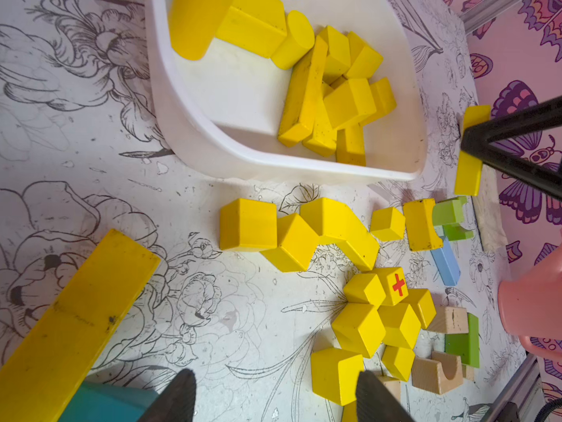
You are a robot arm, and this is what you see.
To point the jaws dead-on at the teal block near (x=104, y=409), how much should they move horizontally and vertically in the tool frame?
To center the teal block near (x=104, y=409) on the tool axis, the gripper moves 0.082 m to the left and 0.039 m down.
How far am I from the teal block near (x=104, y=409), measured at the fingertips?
From the fingertips, the distance to the teal block near (x=104, y=409) comes to 0.092 m.
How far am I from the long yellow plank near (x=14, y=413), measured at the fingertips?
From the fingertips, the distance to the long yellow plank near (x=14, y=413) comes to 0.111 m.
